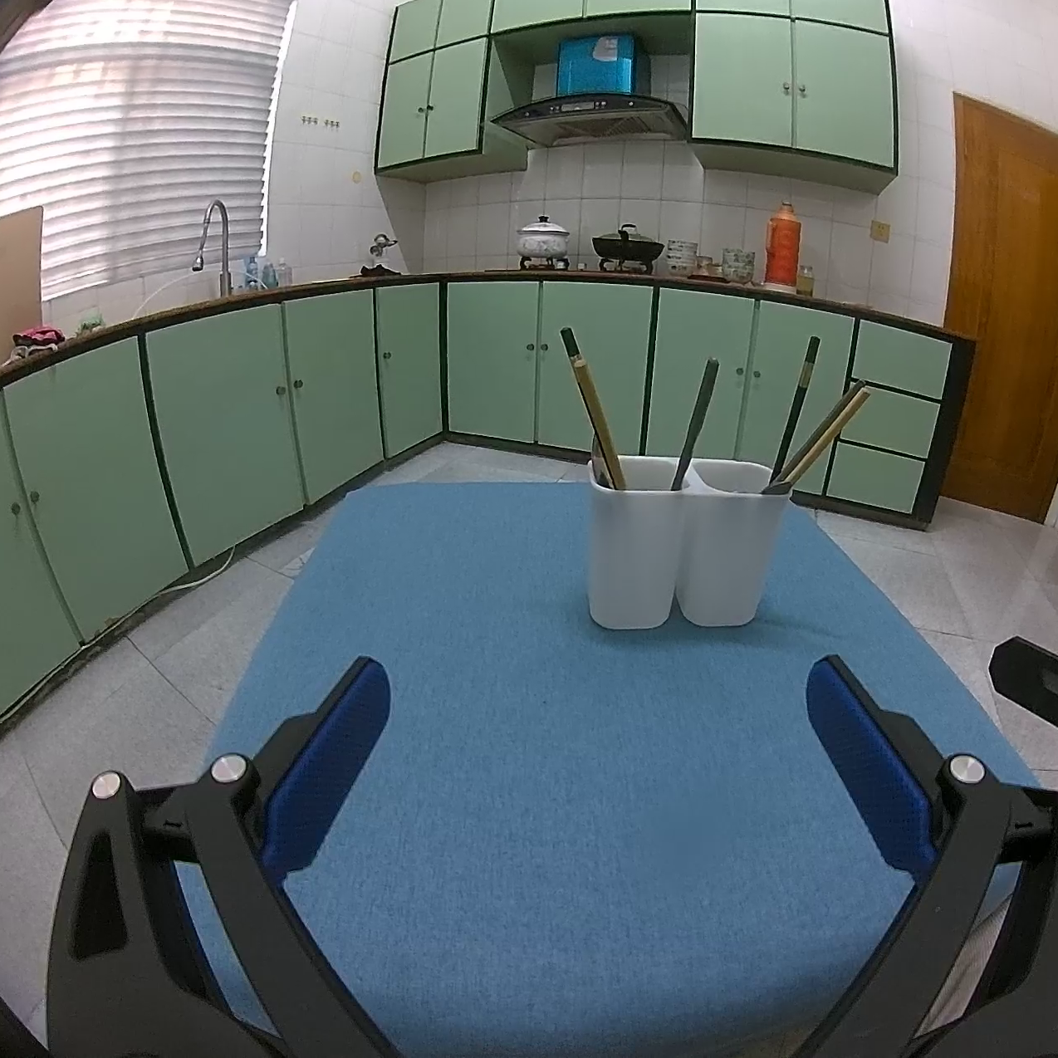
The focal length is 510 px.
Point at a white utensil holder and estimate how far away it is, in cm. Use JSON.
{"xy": [639, 523], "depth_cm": 35.9}
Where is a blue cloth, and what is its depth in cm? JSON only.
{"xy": [588, 842], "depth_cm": 23.6}
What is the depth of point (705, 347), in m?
1.76
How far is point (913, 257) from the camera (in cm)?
174.7
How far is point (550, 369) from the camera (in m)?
2.01
